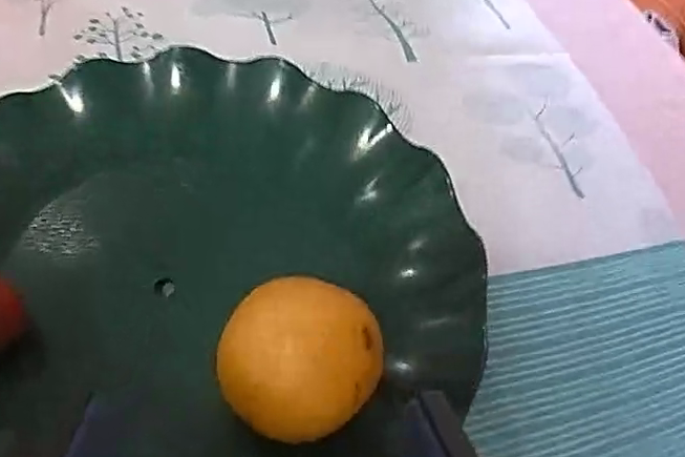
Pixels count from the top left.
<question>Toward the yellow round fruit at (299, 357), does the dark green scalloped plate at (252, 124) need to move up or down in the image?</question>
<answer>Down</answer>
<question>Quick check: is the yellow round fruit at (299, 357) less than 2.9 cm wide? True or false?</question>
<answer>False</answer>
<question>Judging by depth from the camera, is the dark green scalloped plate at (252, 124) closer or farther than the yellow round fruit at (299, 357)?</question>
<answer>Farther</answer>
